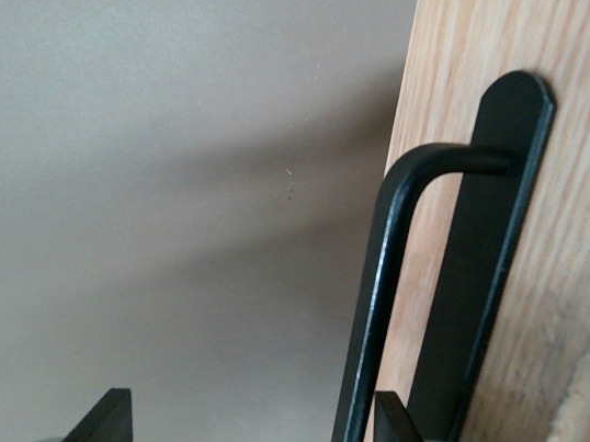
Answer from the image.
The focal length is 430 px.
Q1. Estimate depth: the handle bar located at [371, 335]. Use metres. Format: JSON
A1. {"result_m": 0.127}

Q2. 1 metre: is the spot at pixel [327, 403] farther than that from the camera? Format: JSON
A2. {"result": false}

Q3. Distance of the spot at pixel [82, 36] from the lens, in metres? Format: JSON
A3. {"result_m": 0.310}

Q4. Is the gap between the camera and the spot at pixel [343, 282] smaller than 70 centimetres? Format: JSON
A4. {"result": true}

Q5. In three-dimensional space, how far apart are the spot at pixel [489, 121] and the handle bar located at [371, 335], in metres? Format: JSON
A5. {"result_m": 0.083}

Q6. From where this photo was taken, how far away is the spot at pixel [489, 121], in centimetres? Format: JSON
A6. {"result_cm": 14.8}

